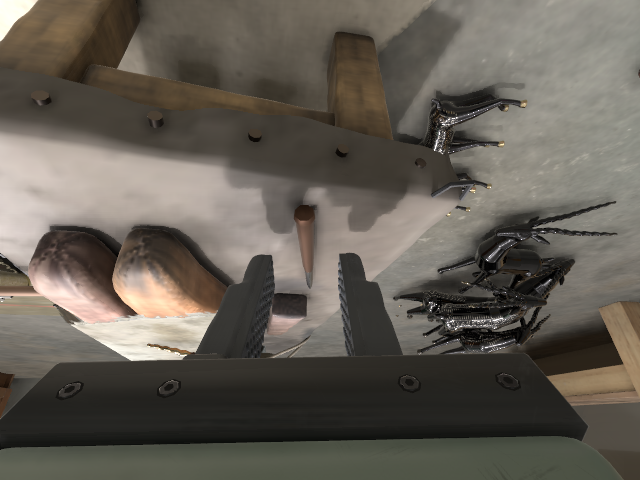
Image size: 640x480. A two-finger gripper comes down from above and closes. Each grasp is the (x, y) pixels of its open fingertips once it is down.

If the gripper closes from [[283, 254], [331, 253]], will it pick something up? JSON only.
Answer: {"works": true}

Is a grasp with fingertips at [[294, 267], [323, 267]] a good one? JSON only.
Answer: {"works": true}

